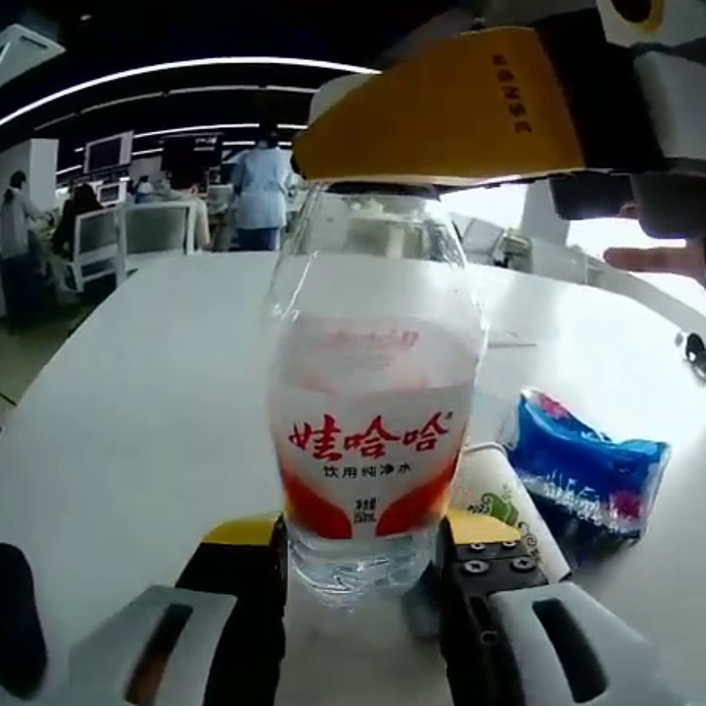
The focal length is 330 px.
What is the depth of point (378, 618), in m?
0.142
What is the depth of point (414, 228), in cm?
6.3
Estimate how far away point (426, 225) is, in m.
0.064
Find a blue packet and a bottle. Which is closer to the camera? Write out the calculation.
Blue packet: pixel (593, 483), depth: about 17.6 cm
Bottle: pixel (373, 308), depth: about 6.4 cm
Compare the depths: 6.4 < 17.6
Answer: bottle
